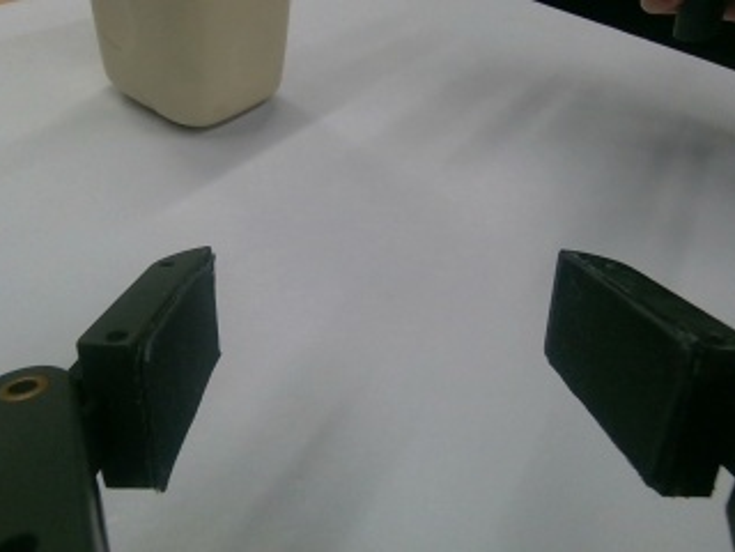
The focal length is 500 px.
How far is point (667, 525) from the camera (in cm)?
16.4
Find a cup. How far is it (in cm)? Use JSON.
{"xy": [194, 54], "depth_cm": 23.6}
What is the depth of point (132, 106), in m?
0.28
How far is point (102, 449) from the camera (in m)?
0.07
